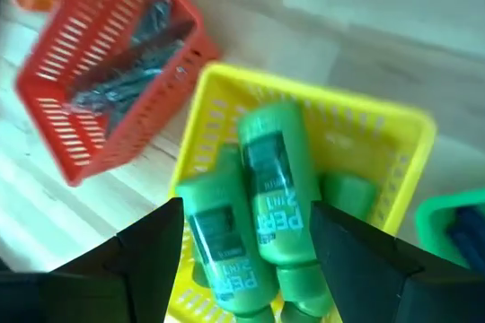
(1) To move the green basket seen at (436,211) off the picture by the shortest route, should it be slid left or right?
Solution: Right
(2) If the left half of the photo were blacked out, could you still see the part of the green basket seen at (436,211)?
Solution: Yes
